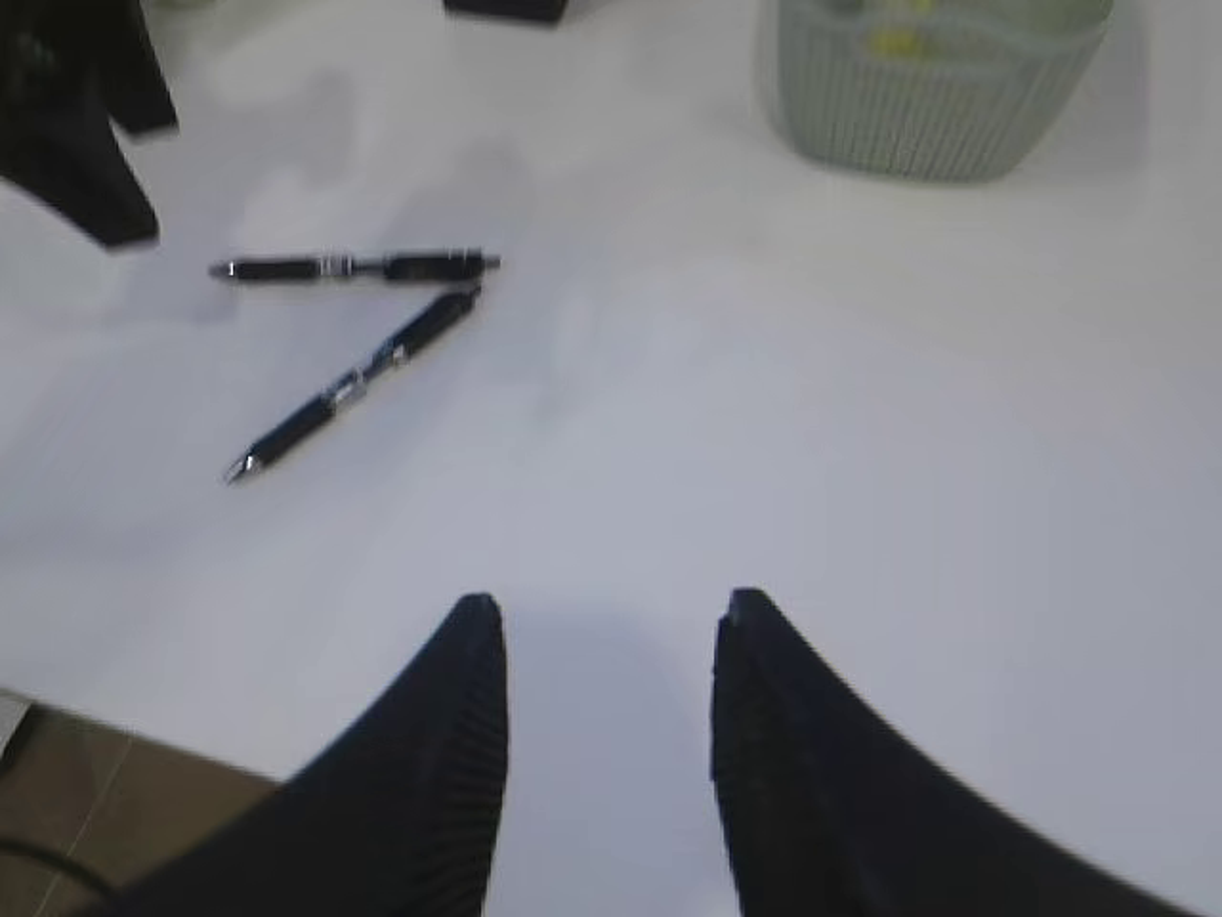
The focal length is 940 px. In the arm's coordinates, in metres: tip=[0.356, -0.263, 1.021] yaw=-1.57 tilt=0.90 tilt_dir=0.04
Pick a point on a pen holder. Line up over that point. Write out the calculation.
Pen holder: pixel (936, 90)
Spot straight below the gripper: (627, 806)
Gap right in the picture ≈ 0.149 m
Gap up in the picture ≈ 0.300 m
Picture right, in the arm's axes = (cos(yaw), sin(yaw)) = (cos(-1.57), sin(-1.57)) = (0.001, -1.000)
Picture up, in the arm's axes = (-sin(yaw), cos(yaw)) = (1.000, 0.001)
Move = gap right × picture right + gap up × picture up = 0.149 × (0.001, -1.000) + 0.300 × (1.000, 0.001) = (0.300, -0.149) m
New position = tip + move = (0.356, -0.263) + (0.300, -0.149) = (0.656, -0.412) m
Length of the move = √(0.300² + (-0.149)²) = 0.335 m
Lined up to begin with (within 0.02 m)? 0.335 ≥ 0.02, so no
